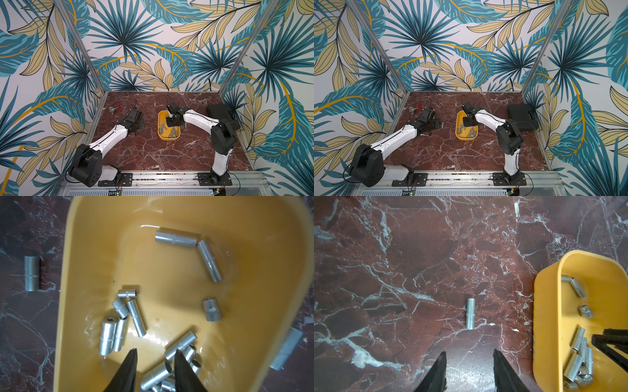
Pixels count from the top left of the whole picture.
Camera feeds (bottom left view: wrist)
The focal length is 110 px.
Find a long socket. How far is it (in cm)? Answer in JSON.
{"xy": [180, 345], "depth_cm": 13.9}
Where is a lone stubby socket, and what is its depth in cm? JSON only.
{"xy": [212, 308], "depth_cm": 12.2}
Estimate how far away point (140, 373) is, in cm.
16.7
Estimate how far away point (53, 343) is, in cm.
18.9
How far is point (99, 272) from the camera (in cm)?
12.2
